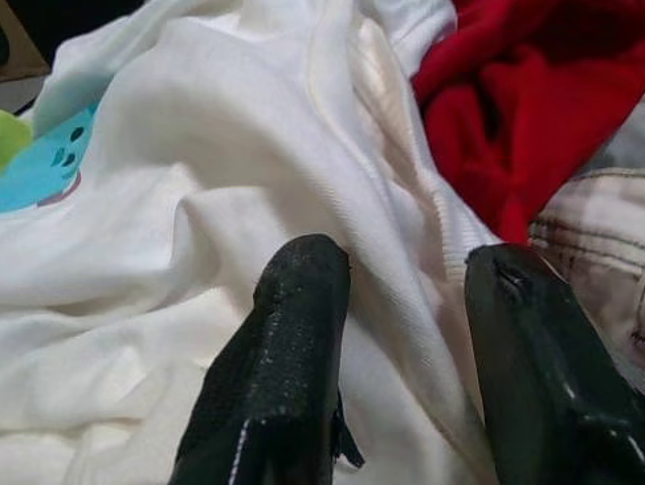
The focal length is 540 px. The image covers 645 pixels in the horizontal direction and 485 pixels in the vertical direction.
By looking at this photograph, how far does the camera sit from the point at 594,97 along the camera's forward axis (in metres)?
0.207

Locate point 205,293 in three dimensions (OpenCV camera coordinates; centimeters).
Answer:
(-2.6, 1.1, 12.4)

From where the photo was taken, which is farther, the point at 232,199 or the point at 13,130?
the point at 13,130

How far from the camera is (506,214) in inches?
6.22

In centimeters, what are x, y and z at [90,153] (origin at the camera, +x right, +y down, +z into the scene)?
(-8.5, -3.3, 20.5)

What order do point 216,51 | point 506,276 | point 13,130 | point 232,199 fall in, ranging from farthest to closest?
1. point 13,130
2. point 216,51
3. point 232,199
4. point 506,276

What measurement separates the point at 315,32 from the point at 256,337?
12.6cm

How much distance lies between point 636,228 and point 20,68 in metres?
0.946

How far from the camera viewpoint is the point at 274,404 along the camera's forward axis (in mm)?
62

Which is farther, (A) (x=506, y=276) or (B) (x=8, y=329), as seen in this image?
(B) (x=8, y=329)

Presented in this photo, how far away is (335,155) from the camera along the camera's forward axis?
11.3 centimetres

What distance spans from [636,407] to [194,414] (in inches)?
2.00

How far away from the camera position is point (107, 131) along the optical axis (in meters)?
0.195

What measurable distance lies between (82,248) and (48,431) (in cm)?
4.7

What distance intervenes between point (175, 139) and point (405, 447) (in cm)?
10.6

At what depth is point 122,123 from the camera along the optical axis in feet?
0.606

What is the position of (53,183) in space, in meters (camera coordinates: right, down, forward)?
(-0.108, -0.024, 0.225)

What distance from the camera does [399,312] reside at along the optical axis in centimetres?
9.6

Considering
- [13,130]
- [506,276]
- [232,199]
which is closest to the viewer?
[506,276]

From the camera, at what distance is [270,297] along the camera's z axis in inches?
3.04

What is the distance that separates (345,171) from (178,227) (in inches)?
1.82

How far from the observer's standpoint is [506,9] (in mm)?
191
